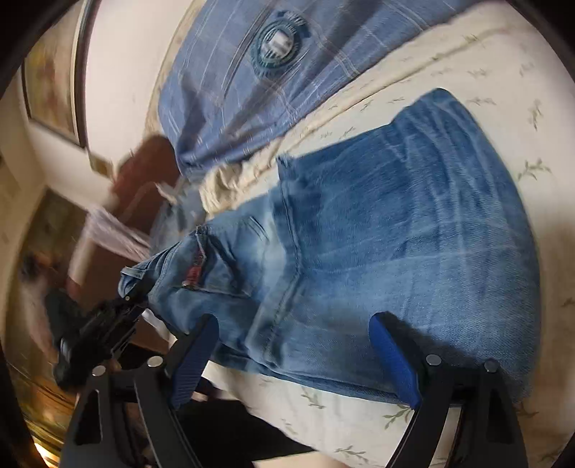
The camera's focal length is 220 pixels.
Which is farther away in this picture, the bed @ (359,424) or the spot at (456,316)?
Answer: The bed @ (359,424).
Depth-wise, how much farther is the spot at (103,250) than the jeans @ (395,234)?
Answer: 543 mm.
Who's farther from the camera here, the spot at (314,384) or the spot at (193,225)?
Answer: The spot at (193,225).
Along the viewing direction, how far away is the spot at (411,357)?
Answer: 68 mm.
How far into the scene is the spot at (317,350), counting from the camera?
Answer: 125 mm.
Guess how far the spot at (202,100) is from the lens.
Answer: 458 mm.
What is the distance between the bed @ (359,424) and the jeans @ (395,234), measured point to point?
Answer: 114 mm.
